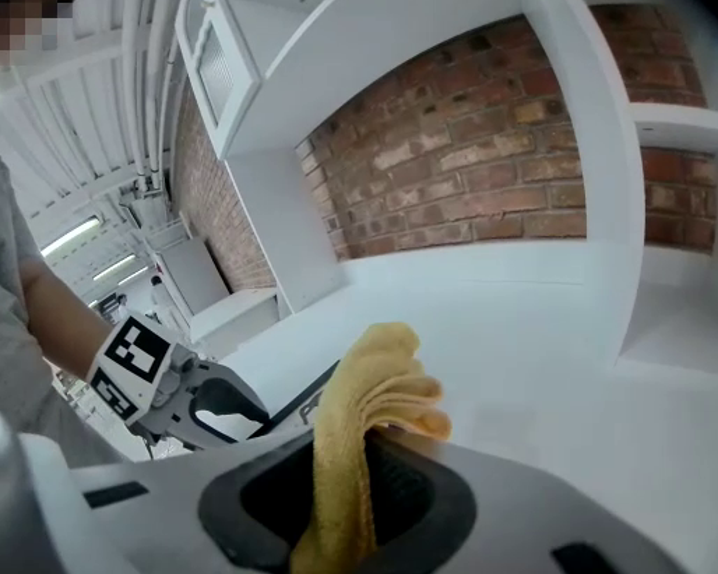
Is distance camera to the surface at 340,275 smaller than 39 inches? Yes.
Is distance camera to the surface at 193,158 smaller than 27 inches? No.
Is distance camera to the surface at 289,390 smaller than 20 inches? Yes.
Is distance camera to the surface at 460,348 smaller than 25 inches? Yes.
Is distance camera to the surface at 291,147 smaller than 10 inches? No.
